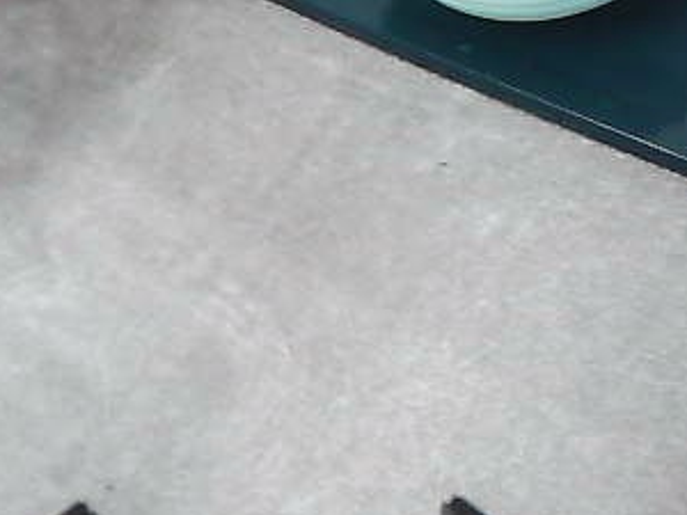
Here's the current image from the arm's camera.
<question>Range to pixel (129, 225)?</question>
<answer>Roughly 343 mm.</answer>
<question>How far is pixel (111, 403) from me, looking through this camera?</question>
<answer>Roughly 317 mm.</answer>
<question>Work out how far pixel (111, 403) is from pixel (198, 397).</question>
<answer>Roughly 29 mm.</answer>
